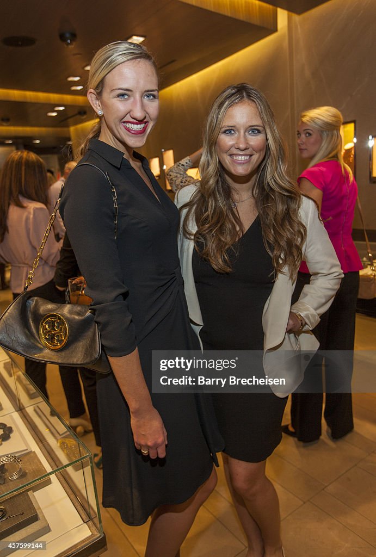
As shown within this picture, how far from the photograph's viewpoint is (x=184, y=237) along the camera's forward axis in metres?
1.48

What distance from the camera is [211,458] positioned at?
1436 millimetres

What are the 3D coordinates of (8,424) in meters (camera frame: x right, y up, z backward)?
(-0.59, -0.48, -1.37)

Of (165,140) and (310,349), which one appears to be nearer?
(310,349)

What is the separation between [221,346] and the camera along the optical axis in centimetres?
147

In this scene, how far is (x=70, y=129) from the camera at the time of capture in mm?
10320

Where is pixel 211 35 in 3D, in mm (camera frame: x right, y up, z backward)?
(262, 2654, -4520)

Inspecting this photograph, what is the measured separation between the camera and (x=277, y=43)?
4.71 m

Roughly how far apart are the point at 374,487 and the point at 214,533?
2.83ft

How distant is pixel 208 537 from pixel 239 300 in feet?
3.94

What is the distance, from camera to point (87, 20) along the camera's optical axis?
379 cm

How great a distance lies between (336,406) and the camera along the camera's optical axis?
99.3 inches

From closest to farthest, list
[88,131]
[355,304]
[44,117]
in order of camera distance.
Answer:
[88,131]
[355,304]
[44,117]

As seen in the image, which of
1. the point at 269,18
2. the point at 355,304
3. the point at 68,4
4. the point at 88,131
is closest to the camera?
the point at 88,131

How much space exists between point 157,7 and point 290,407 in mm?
3515

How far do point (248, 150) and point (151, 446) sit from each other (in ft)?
3.27

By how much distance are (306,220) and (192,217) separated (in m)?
0.41

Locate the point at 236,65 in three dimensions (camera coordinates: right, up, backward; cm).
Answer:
(63, 275, -534)

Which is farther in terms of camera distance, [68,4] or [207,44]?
[207,44]

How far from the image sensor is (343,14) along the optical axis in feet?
12.9

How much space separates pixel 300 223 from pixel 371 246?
9.26 ft

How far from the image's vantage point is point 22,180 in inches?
101
